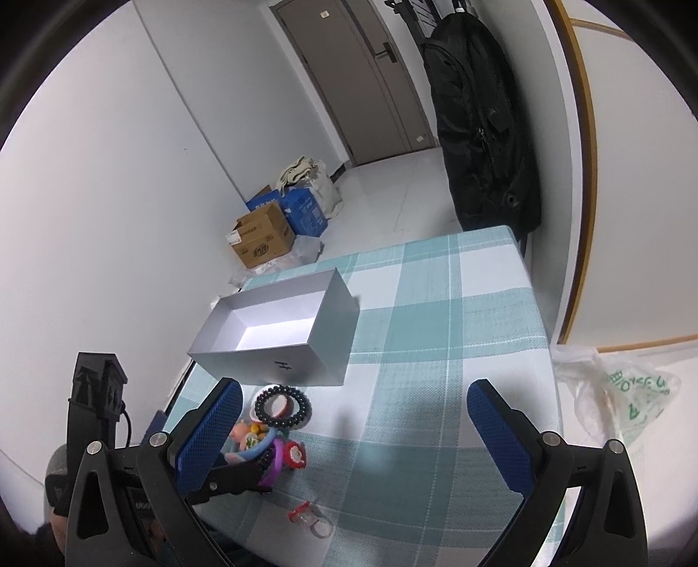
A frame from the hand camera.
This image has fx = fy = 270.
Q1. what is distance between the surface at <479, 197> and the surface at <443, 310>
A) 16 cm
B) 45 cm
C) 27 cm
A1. C

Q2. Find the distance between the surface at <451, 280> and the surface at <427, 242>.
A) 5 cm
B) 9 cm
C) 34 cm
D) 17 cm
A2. B

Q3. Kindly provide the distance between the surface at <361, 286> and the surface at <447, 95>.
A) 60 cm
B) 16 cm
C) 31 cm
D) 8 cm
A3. C

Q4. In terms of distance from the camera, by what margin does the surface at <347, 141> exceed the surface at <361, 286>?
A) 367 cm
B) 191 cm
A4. B

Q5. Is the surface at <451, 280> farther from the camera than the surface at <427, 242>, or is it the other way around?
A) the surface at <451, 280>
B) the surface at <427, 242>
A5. B

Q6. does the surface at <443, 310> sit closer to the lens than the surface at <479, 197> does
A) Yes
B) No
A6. A

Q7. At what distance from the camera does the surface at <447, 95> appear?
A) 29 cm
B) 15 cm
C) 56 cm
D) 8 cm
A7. A

